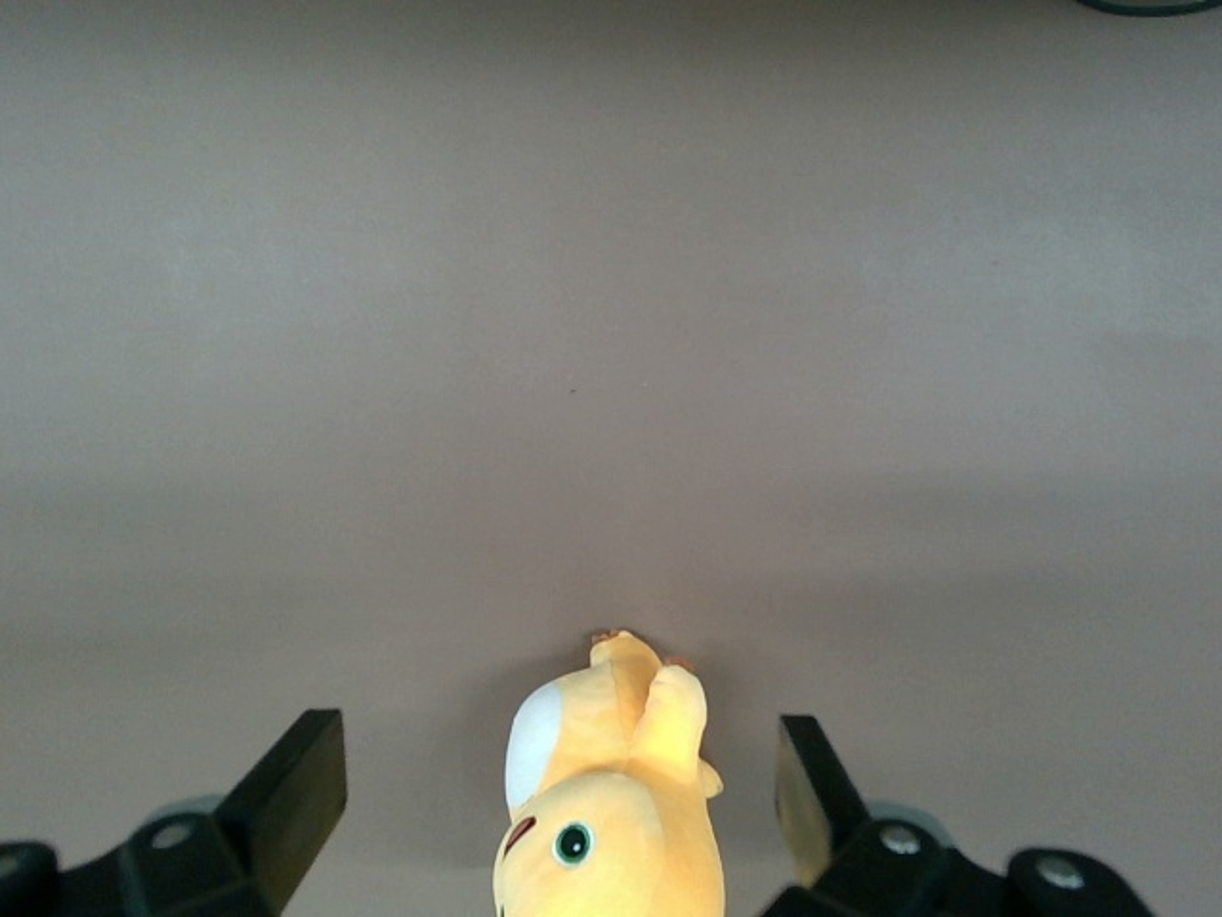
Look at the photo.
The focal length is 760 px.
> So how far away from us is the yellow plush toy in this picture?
41.1cm.
